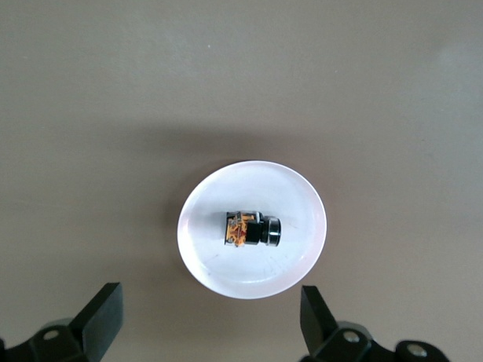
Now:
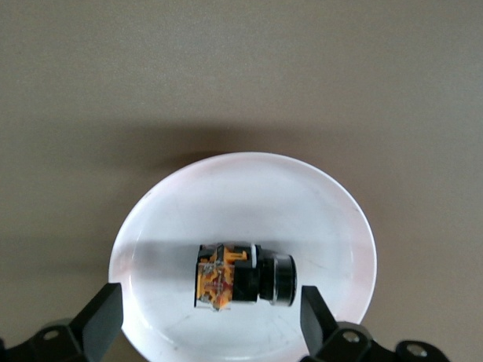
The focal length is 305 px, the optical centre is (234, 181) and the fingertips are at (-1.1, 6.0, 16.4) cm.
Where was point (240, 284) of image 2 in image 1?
[250, 233]
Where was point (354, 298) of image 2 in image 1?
[313, 247]
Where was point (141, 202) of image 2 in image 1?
[197, 187]
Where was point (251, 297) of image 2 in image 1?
[256, 240]
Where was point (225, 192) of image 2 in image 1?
[242, 182]
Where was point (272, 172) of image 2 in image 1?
[269, 171]
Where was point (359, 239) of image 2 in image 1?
[316, 211]
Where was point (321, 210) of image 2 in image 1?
[296, 193]
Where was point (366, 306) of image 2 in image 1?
[319, 251]
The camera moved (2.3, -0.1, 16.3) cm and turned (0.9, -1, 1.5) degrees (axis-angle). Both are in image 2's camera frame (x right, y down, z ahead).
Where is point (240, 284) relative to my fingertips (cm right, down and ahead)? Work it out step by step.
In image 1: (250, 233)
Lens distortion: small
Without the rotation = (250, 233) rotated by (-0.9, 1, -1.5) degrees = (257, 237)
Shift in y = 237 − 284 = -47 px
Pixels from centre = 237 − 181 = 56 px
Depth = (focal length × move down − pixels from centre × move ahead) / shift = (305 × (-0.1) − 56 × 16.3) / (-47) = (-30.5 − 912.8) / (-47) = -943.3 / (-47) = 20.1 cm
Right of the camera = (x − centre x) × depth / focal length = (240 − 234) × 20.1 / 305 = 0.4 cm
Down from the camera = (y − centre y) × depth / focal length = (284 − 181) × 20.1 / 305 = 6.8 cm
From the fingertips = (right, down, depth) − fingertips = (0.4, 6.8, 20.1) − (-1.1, 6.0, 16.4) = (1.5, 0.8, 3.7) cm
Is that point where the fingertips would close? no
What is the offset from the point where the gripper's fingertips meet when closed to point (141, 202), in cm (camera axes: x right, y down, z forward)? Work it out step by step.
In image 1: (197, 187)
Lens distortion: small
Without the rotation = (197, 187) rotated by (-0.9, 1, -1.5) degrees = (203, 193)
Shift in x = 203 − 141 = 62 px
Pixels from centre = 203 − 234 = -31 px
Depth = (focal length × move right − pixels from centre × move ahead) / shift = (305 × 2.3 − (-31) × 16.3) / 62 = (701.5 − (-505.3)) / 62 = 1206.8 / 62 = 19.5 cm
Right of the camera = (x − centre x) × depth / focal length = (141 − 234) × 19.5 / 305 = -5.9 cm
Down from the camera = (y − centre y) × depth / focal length = (202 − 181) × 19.5 / 305 = 1.3 cm
From the fingertips = (right, down, depth) − fingertips = (-5.9, 1.3, 19.5) − (-1.1, 6.0, 16.4) = (-4.8, -4.7, 3.1) cm
Is that point where the fingertips would close? no
